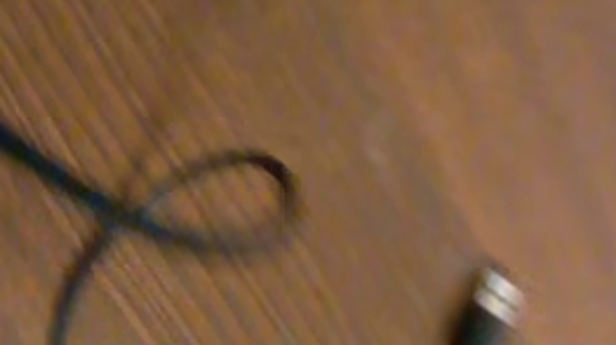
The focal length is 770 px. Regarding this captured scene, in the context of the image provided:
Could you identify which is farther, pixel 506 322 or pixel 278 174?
pixel 506 322

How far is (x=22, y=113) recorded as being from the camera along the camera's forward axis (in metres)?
0.178

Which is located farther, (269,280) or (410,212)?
(410,212)

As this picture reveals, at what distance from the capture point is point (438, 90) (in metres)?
0.247

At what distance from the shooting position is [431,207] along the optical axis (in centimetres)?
24.8

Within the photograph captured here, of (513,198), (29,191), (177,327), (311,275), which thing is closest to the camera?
(29,191)

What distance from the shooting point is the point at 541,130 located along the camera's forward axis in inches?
10.69

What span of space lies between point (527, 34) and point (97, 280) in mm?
163

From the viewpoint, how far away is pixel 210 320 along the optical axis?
208mm

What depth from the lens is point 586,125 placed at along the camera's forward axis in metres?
0.283

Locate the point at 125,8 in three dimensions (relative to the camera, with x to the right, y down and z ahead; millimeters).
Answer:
(-47, -42, 191)

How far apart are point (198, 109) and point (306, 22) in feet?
0.137

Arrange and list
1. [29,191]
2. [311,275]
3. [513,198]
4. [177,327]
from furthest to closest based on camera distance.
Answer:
[513,198] > [311,275] > [177,327] > [29,191]

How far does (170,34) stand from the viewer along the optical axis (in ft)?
0.648

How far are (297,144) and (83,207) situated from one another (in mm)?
65

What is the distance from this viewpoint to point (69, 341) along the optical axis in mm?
187

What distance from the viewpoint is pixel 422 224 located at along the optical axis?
0.809 feet

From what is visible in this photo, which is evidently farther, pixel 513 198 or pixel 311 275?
pixel 513 198

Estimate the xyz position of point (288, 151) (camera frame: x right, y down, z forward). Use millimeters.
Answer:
(-6, -6, 219)

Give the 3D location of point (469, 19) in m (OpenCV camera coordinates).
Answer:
(0.049, -0.048, 0.252)

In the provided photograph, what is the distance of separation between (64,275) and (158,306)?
0.027m

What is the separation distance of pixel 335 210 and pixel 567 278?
0.328 feet

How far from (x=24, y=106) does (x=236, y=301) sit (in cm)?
7.9
